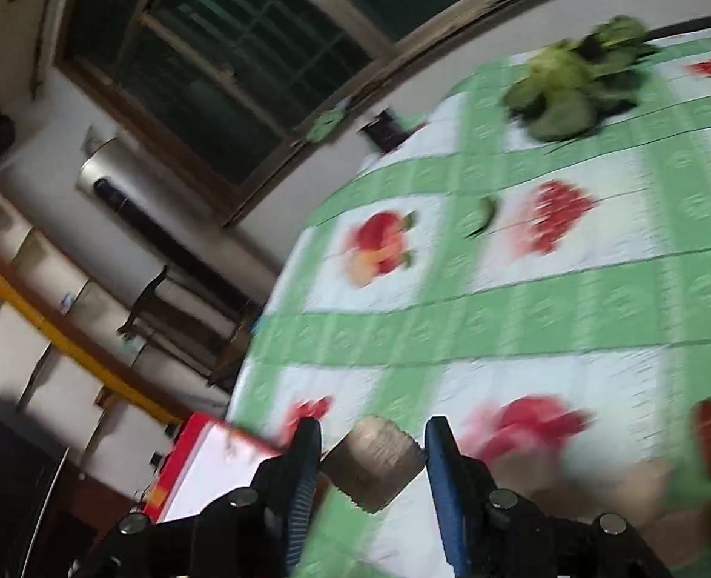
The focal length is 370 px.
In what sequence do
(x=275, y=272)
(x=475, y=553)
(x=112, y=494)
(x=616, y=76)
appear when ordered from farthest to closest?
(x=275, y=272)
(x=112, y=494)
(x=616, y=76)
(x=475, y=553)

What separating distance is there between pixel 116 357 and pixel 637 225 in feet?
7.115

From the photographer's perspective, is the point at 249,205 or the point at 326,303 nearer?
the point at 326,303

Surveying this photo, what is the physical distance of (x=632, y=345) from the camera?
5.65 inches

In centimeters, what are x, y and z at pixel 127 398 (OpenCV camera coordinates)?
(-124.2, 54.8, 168.1)

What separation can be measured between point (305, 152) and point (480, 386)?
5.080ft

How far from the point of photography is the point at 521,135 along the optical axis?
35.7 centimetres

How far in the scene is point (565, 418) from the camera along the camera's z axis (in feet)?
0.485

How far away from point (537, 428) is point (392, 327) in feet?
0.555

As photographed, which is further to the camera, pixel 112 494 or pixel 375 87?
pixel 112 494

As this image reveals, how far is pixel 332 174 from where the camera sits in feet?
5.246

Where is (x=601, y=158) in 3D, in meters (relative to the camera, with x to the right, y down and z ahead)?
(0.201, -0.117, 0.250)

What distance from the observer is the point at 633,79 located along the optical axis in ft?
0.890

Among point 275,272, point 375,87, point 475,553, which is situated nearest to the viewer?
point 475,553

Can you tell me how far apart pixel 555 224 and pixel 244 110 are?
178.8 cm

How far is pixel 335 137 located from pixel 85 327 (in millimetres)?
1613

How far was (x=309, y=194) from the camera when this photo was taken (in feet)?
5.679

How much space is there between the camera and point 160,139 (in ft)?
5.981

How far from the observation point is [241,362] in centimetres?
156.3

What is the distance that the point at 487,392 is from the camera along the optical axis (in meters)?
0.193

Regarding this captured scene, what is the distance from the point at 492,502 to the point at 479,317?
0.182 metres

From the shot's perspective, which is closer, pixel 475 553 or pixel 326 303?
pixel 475 553

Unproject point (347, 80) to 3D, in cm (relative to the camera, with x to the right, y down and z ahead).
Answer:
(-4.4, -92.5, 146.4)
